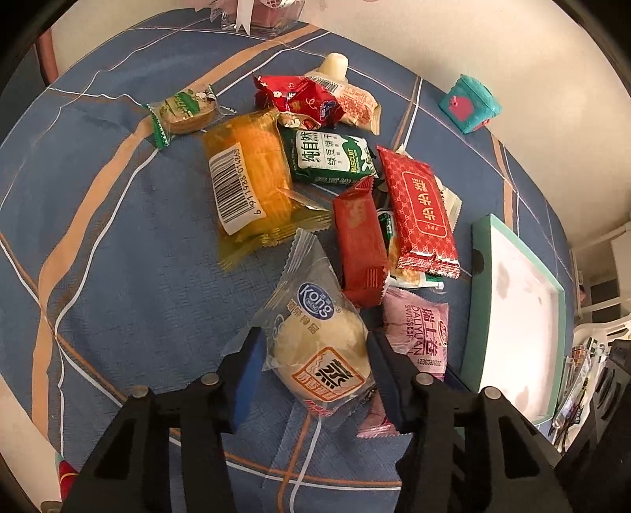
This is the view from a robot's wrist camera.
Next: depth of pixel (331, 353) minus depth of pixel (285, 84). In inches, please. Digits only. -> -1.6
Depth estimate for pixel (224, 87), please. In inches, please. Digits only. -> 7.5
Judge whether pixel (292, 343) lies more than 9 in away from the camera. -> no
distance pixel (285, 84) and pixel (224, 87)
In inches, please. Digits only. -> 3.9
